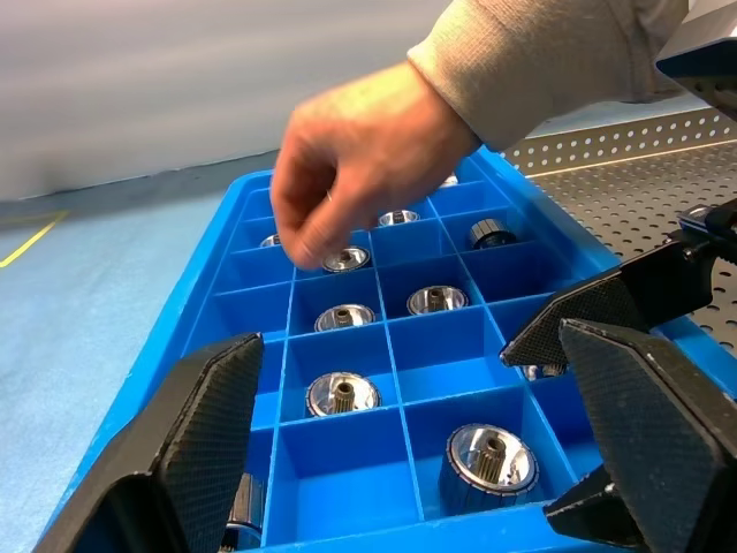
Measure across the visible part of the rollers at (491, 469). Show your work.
Physical span ~ 3.5 cm
Edge pixels: (441, 469), (538, 469)
Span in pixels = 538 - 441 = 97 px
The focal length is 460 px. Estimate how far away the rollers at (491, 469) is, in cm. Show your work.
Distance from the camera = focal length * physical span / span in pixels = 460 * 3.5 / 97 = 16.6 cm
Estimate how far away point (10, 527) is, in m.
0.20
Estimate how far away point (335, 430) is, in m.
0.18
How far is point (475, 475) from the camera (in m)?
0.16
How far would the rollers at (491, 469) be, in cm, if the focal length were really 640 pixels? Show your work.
Distance from the camera = focal length * physical span / span in pixels = 640 * 3.5 / 97 = 23.1 cm
